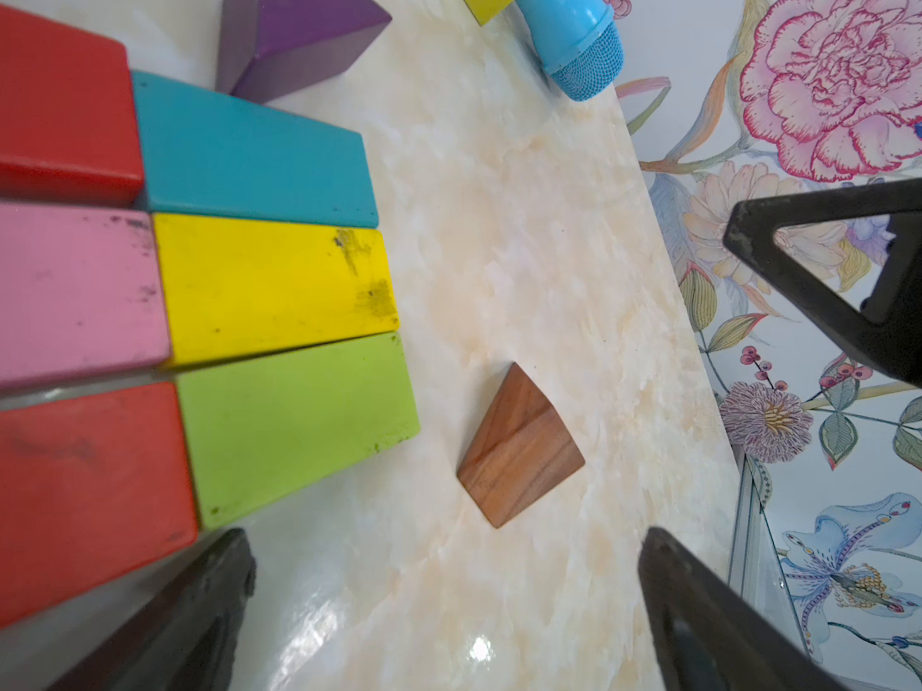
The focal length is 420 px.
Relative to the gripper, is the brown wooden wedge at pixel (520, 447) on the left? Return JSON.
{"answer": false}
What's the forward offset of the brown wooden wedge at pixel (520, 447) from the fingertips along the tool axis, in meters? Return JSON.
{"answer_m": 0.054}
